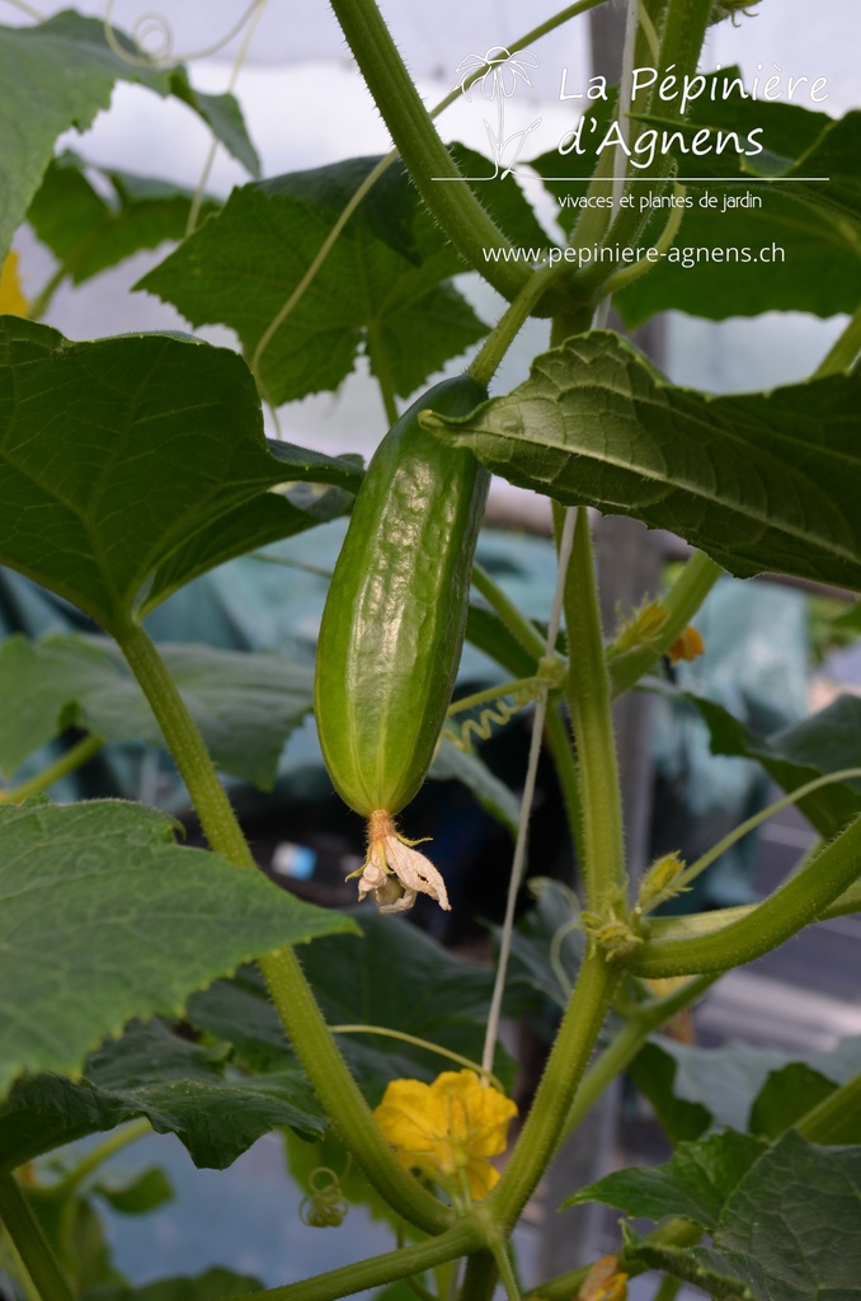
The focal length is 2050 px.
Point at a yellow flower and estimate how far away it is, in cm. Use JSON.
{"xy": [447, 1130], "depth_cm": 58.7}
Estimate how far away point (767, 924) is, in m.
0.520
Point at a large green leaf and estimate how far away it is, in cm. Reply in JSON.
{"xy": [344, 286], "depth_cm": 68.8}
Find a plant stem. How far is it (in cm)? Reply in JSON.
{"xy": [281, 963], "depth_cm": 56.4}
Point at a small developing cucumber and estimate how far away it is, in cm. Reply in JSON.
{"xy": [396, 625], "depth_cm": 48.5}
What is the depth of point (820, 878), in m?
0.516
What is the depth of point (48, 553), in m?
0.582
